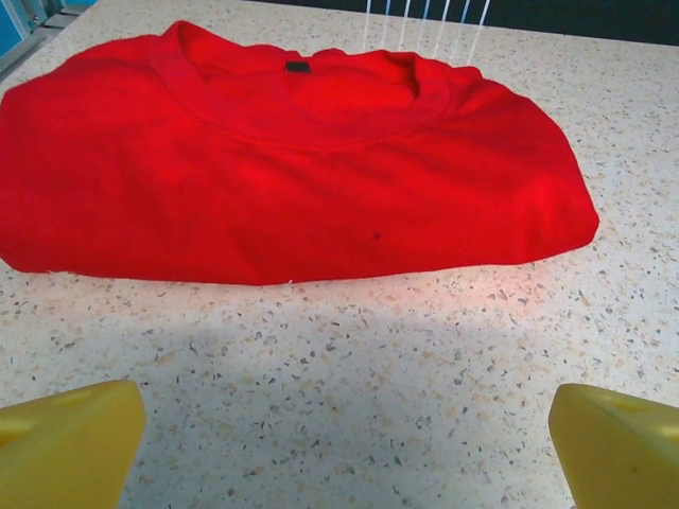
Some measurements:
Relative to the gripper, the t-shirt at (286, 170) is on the left.
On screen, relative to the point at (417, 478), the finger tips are higher.
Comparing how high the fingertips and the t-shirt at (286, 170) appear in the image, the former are lower.
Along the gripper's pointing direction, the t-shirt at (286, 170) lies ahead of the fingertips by 0.11 m.
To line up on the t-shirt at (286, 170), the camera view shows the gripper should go up.
